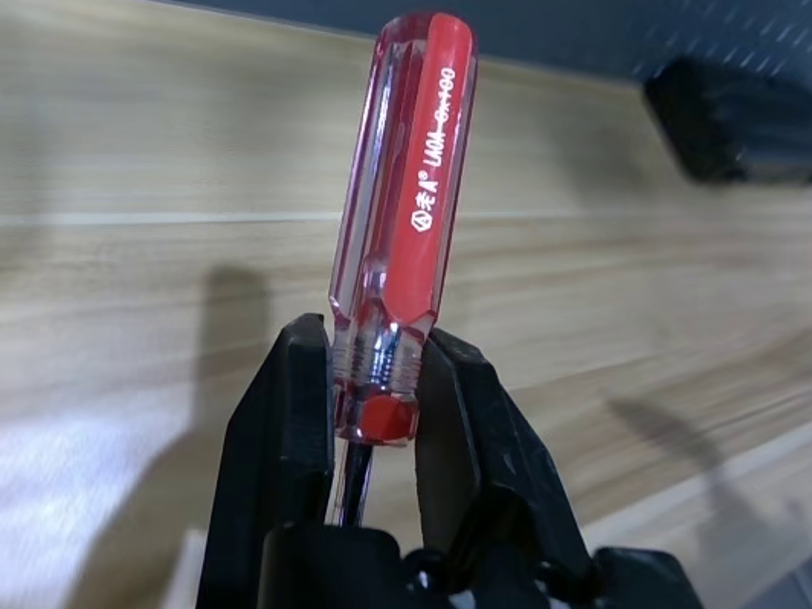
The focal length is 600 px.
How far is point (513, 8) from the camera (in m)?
0.31
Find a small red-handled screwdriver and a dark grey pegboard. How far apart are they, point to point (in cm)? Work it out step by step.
Small red-handled screwdriver: at (399, 211), depth: about 10.9 cm
Dark grey pegboard: at (599, 8), depth: about 33.2 cm
Offset in the image plane: about 20.6 cm
Depth offset = 33.2 - 10.9 = 22.3 cm
Straight-line distance = sqrt(offset in the image plane^2 + depth offset^2) = sqrt(20.6^2 + 22.3^2) = 30.4 cm
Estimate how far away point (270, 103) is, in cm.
24.6
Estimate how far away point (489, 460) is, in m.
0.08
